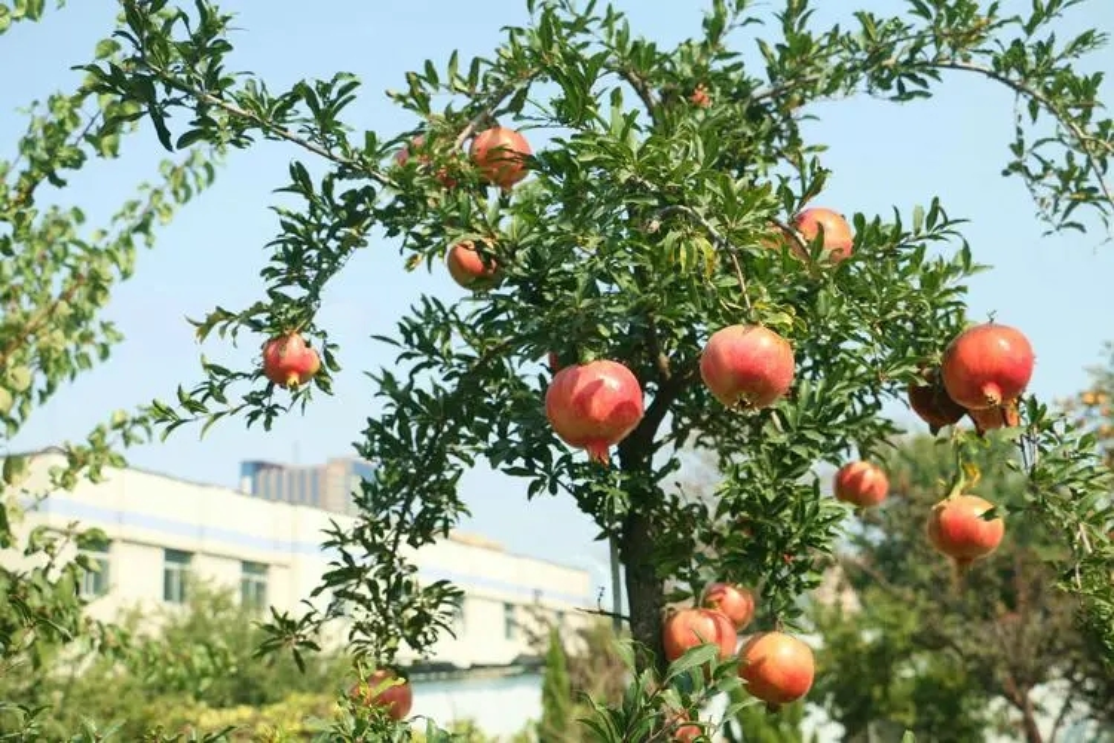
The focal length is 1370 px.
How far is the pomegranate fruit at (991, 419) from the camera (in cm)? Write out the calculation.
Edge pixels: (973, 423), (1019, 412)
Real span ≈ 9.3 cm
Apparent span = √((1019 − 973)² + (423 − 412)²) = 47 px
Distance = focal length × real span ÷ apparent span = 1370 × 9.3 ÷ 47 = 271.1 cm
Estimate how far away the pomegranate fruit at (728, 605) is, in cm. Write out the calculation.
Edge pixels: (707, 587), (752, 619)
Real span ≈ 12.9 cm
Apparent span = √((752 − 707)² + (619 − 587)²) = 55 px
Distance = focal length × real span ÷ apparent span = 1370 × 12.9 ÷ 55 = 321.3 cm
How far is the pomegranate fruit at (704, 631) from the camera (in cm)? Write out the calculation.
Edge pixels: (662, 634), (737, 634)
Real span ≈ 15.6 cm
Apparent span = 737 − 662 = 75 px
Distance = focal length × real span ÷ apparent span = 1370 × 15.6 ÷ 75 = 285.0 cm
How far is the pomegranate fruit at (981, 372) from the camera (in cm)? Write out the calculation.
Edge pixels: (941, 367), (1034, 367)
Real span ≈ 17.0 cm
Apparent span = 1034 − 941 = 93 px
Distance = focal length × real span ÷ apparent span = 1370 × 17.0 ÷ 93 = 250.4 cm
